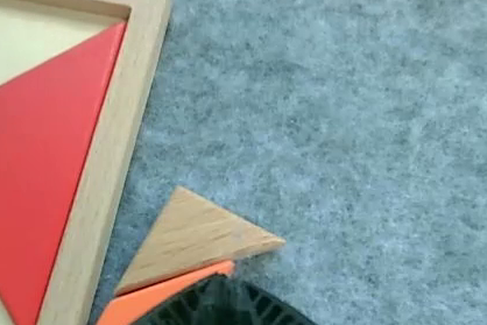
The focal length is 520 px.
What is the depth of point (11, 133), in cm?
14.8
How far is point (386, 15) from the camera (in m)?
0.175
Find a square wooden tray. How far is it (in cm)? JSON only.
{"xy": [30, 9], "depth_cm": 16.7}
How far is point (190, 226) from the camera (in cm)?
14.3
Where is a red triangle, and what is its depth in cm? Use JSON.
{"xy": [5, 155], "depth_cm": 14.7}
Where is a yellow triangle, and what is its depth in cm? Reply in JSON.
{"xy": [193, 235], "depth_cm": 14.2}
